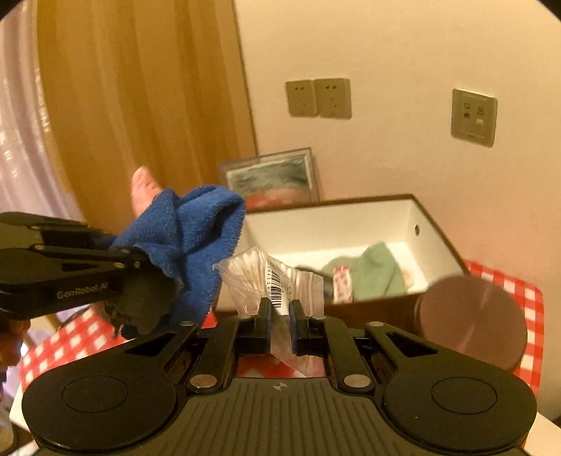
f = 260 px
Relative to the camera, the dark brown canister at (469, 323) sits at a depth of fourteen centimetres.
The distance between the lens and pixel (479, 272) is forty centimetres.
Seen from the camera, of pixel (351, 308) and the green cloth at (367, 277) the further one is the green cloth at (367, 277).
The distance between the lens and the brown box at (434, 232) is thirty-eight centimetres.
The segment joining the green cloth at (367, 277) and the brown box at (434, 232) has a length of fourteen centimetres.
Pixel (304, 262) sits fifty-one centimetres from the camera.
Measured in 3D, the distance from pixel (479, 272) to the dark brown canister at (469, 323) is thirty-seven centimetres.
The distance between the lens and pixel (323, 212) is forty-eight centimetres.
